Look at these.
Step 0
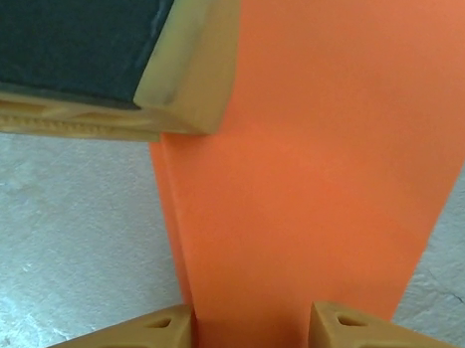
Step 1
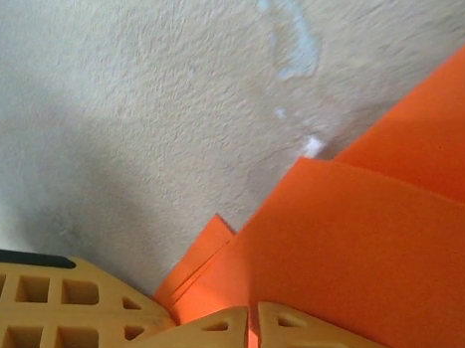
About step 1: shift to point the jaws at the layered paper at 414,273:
right by 2.6 cm; up by 3.1 cm
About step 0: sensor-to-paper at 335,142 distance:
10.8 cm
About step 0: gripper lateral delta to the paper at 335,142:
right by 2.2 cm
